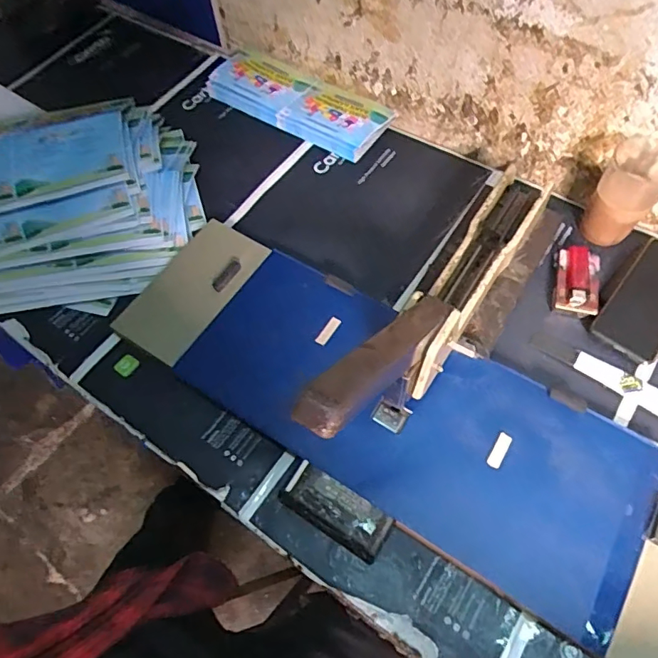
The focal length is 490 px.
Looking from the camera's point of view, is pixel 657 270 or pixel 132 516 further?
pixel 132 516

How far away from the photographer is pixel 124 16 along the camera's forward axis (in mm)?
1038

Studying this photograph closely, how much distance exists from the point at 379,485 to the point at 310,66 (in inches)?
28.53

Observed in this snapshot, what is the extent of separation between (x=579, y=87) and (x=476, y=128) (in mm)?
160

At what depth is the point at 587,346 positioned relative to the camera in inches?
23.20

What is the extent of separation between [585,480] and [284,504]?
12.13 inches

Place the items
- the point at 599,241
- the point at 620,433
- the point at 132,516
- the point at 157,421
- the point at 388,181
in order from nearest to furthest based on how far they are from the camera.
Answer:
the point at 620,433
the point at 157,421
the point at 599,241
the point at 388,181
the point at 132,516

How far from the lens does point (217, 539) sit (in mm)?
1277

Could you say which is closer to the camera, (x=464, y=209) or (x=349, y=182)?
(x=464, y=209)

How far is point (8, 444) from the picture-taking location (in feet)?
4.809

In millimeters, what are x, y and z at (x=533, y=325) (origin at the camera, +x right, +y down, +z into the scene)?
(253, -4, 605)

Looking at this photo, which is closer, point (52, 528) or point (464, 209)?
point (464, 209)

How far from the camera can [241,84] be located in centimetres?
86.1

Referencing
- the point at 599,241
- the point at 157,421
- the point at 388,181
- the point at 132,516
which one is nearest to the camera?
the point at 157,421

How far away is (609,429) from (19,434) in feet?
5.193

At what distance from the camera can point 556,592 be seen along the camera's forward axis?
0.456m

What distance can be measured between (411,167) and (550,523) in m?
0.535

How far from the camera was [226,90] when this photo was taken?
2.847 feet

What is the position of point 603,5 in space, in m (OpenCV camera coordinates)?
(0.296, -0.349, 0.528)

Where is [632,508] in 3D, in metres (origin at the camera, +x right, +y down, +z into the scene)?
(0.296, 0.175, 0.476)

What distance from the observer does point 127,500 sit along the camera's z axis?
1343 mm

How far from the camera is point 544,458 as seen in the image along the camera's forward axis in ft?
1.645

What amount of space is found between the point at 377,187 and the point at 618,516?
52.7 centimetres
